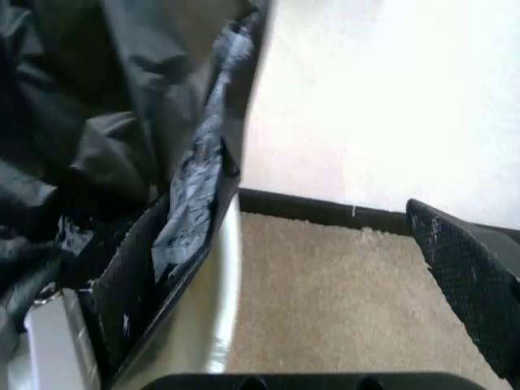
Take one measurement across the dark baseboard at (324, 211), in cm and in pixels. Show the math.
Real span ≈ 4.8 cm
Edges: (323, 224), (326, 201)
Span in the image = sqrt((326 - 323)^2 + (224 - 201)^2) = 23 px
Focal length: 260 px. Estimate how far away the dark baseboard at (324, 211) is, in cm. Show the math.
Depth = focal length * real span / span in the image = 260 * 4.8 / 23 = 54.3 cm
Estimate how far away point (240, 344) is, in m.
0.453
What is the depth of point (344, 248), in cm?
55.1
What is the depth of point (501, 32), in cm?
29.3
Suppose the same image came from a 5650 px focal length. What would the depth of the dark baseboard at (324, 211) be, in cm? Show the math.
Depth = focal length * real span / span in the image = 5650 * 4.8 / 23 = 1179.1 cm
